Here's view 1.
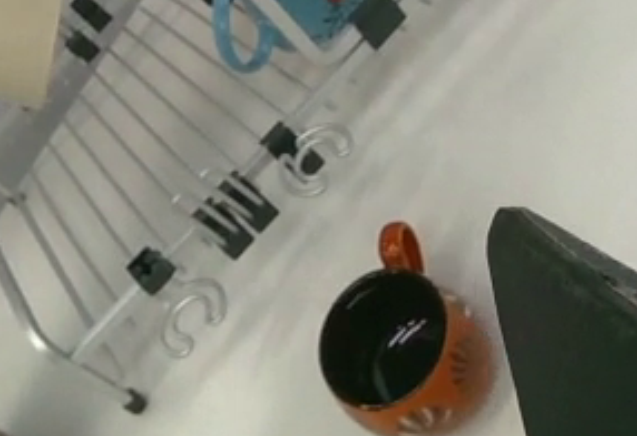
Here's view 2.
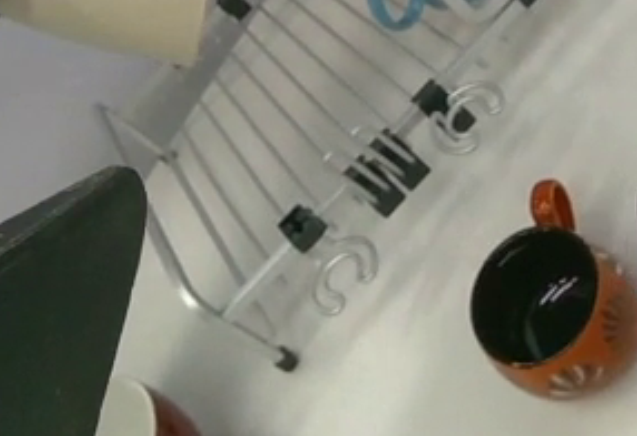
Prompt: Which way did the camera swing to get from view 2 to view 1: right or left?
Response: right

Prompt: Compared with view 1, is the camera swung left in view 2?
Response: yes

